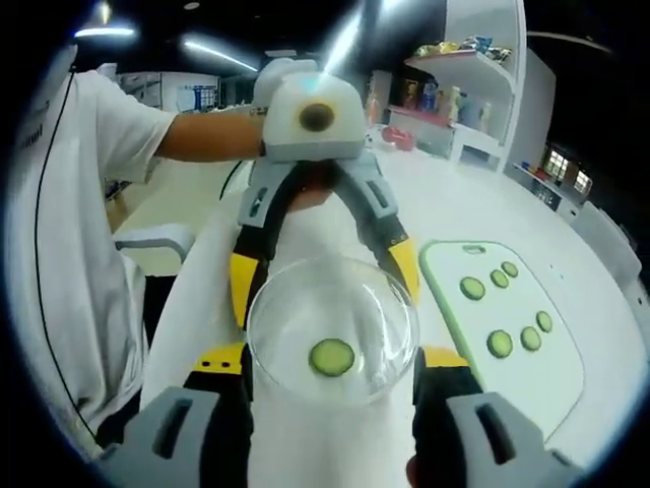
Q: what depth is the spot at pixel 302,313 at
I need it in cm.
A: 15.1 cm
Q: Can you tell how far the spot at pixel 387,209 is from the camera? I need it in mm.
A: 155 mm
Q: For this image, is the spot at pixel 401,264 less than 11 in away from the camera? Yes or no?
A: Yes
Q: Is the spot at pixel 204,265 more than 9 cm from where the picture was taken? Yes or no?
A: Yes
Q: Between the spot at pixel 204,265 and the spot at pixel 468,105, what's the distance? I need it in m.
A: 1.337 m
